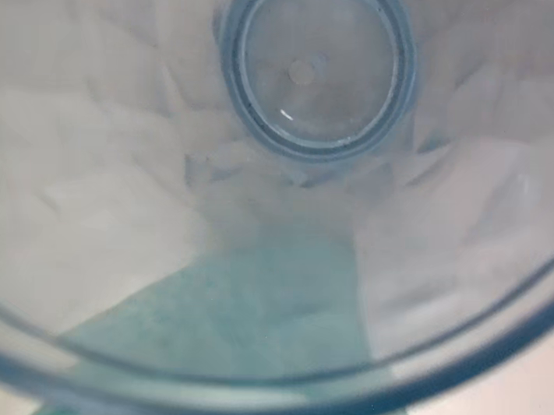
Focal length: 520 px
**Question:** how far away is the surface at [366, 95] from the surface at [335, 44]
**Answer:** 1.7 centimeters

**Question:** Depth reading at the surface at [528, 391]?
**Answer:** 17.6 centimeters

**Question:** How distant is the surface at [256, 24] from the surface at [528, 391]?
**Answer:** 15.1 centimeters

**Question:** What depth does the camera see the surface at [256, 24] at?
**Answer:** 17.0 centimeters

